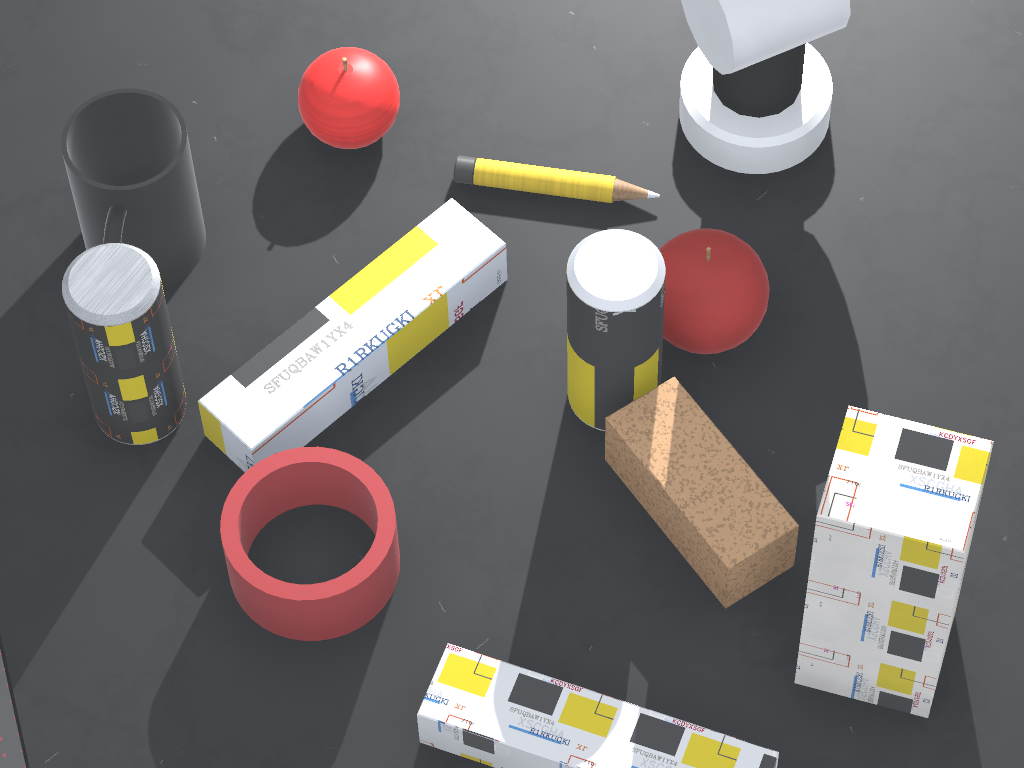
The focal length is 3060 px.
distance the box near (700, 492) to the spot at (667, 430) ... 0.04 m
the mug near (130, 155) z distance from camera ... 1.79 m
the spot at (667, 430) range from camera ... 1.68 m
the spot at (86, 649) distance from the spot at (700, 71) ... 0.50 m
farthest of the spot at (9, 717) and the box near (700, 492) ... the spot at (9, 717)
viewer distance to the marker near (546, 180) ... 1.81 m
